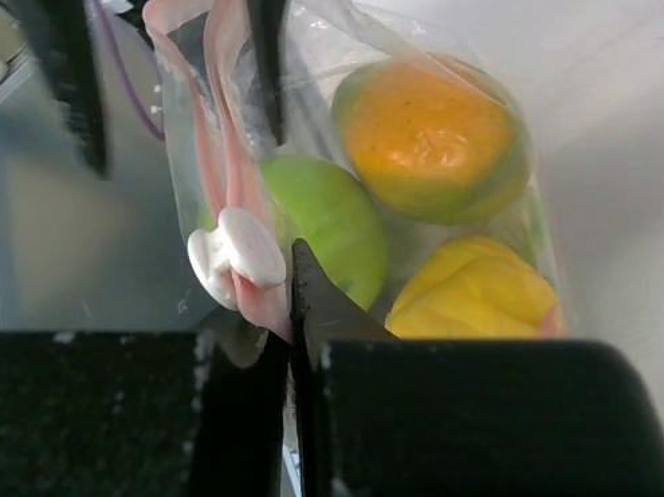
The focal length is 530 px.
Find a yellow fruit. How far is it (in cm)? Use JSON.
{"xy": [436, 145], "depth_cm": 21.5}
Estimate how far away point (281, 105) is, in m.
0.14
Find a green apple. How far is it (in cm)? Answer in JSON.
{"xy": [332, 212], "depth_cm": 22.9}
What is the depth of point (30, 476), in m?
0.03
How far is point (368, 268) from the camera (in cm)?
22.9
